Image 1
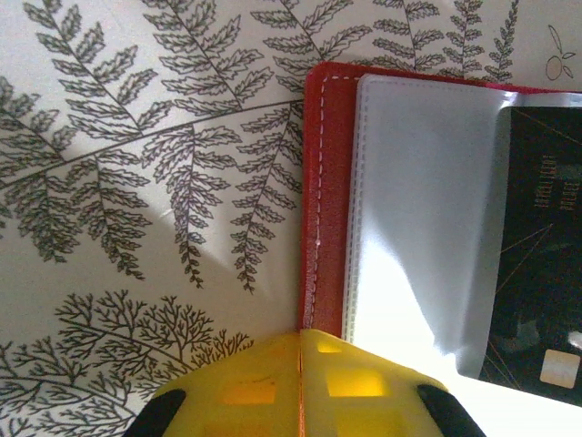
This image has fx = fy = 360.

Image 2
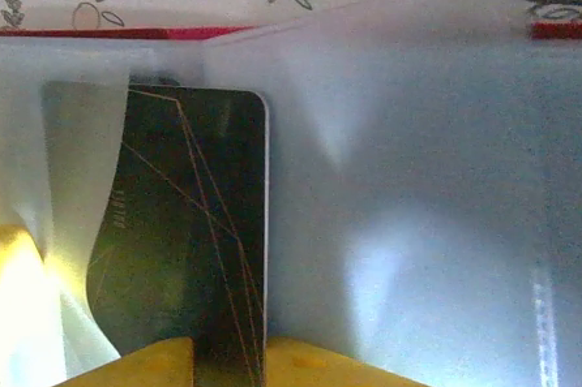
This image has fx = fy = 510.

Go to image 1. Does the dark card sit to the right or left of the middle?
Right.
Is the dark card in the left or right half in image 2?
Left.
